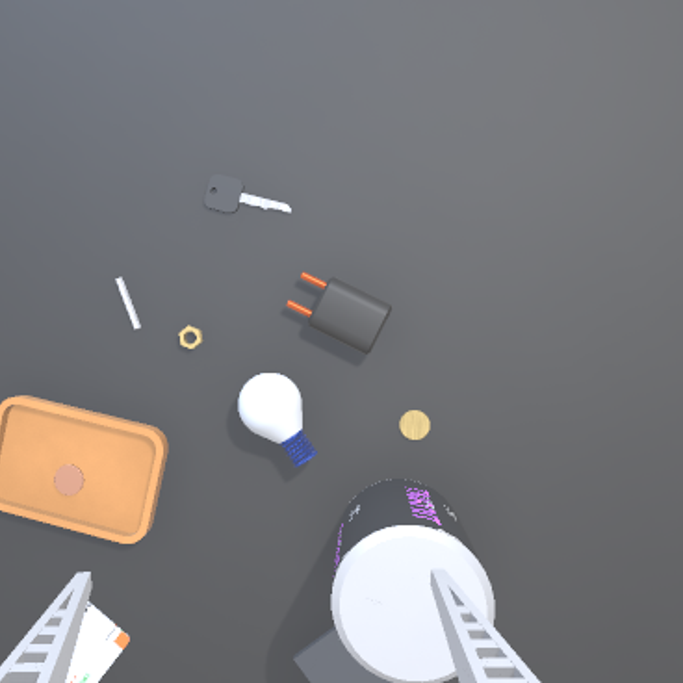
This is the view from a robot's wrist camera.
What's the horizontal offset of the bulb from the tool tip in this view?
1.0 centimeters to the right
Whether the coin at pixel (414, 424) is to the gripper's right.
yes
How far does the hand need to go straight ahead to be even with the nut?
28.0 centimeters
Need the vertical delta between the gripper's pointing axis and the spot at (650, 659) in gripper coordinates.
21.1 centimeters down
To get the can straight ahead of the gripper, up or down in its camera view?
down
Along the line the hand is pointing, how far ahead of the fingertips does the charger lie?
25.6 centimeters
